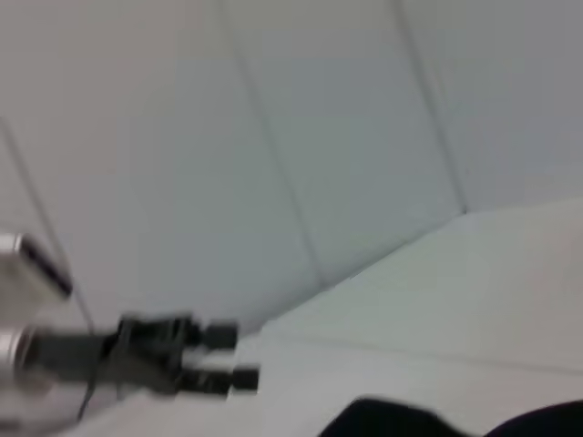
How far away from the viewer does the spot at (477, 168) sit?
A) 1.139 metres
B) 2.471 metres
A

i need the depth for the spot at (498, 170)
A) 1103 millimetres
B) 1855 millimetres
A

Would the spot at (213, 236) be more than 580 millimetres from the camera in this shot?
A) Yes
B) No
A

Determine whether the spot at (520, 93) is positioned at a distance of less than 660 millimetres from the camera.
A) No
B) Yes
A

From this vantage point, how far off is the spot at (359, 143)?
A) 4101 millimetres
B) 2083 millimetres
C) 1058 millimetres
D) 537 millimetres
C

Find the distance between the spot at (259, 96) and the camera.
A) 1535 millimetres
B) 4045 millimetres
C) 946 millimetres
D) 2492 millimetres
C

